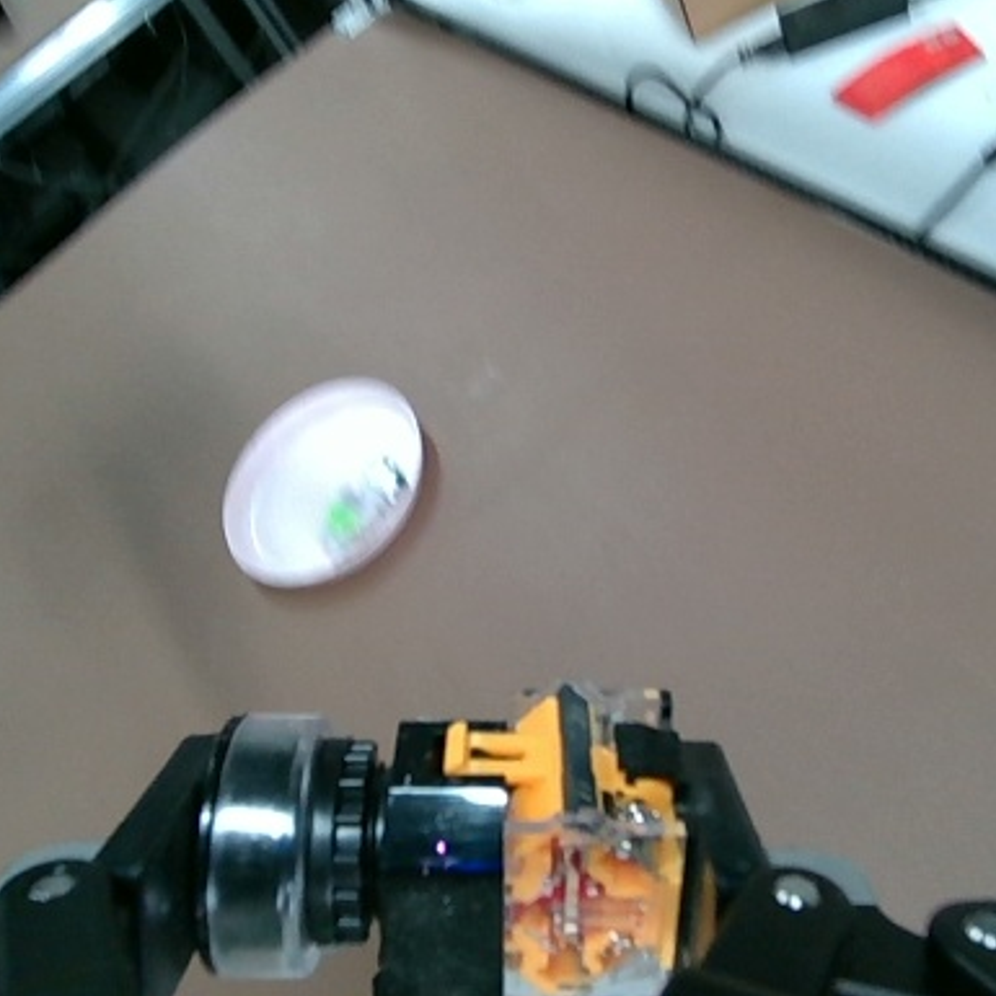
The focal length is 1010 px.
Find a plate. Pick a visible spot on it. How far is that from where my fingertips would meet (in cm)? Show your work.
Where the fingertips would meet: at (460, 787), depth ≈ 16.4 cm
Plate: at (322, 485), depth ≈ 82.7 cm
Ahead = object depth - fingertip depth = 82.7 - 16.4 = 66.3 cm
Right of the fingertips ≈ -15.8 cm
Down from the fingertips ≈ -0.9 cm
Straight-line distance = √(ahead² + right² + down²) = √(66.3² + (-15.8)² + (-0.9)²) = 68.2 cm
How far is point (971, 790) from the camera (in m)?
0.52
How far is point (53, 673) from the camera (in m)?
0.84
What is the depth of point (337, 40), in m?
1.28
